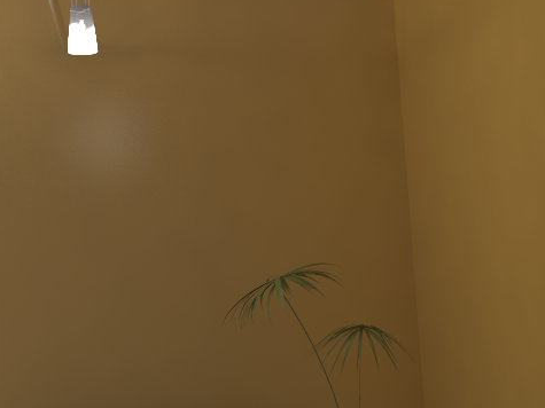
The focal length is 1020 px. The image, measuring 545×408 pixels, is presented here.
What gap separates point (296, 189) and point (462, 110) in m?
1.79

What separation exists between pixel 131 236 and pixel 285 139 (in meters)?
1.45

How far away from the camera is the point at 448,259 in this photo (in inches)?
290

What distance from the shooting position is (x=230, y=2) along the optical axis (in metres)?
8.20

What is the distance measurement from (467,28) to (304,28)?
1.93 m

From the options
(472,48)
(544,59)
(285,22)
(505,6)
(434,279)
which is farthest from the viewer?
(285,22)

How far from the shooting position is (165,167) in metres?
8.04

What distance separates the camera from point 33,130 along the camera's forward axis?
7.92 metres

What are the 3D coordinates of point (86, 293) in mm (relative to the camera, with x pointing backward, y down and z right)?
(-7879, 694, -1436)

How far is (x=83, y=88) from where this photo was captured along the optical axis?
7.99 m

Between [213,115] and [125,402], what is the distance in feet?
7.69

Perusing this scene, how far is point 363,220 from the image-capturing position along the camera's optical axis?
27.0 ft

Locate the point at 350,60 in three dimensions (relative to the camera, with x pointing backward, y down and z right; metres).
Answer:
(-8.31, -1.18, 0.64)

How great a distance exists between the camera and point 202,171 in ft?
26.5

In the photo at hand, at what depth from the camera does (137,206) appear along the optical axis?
798cm

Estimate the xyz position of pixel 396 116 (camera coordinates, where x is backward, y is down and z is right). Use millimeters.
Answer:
(-8322, -720, 1014)

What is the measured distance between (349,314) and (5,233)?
2.77 m

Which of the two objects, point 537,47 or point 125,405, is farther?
point 125,405

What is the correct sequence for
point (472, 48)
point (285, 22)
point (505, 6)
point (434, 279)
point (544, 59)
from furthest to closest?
point (285, 22), point (434, 279), point (472, 48), point (505, 6), point (544, 59)

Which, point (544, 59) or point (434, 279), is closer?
point (544, 59)

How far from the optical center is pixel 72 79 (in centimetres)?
798

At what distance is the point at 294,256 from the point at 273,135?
978mm

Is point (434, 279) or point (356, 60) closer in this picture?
point (434, 279)
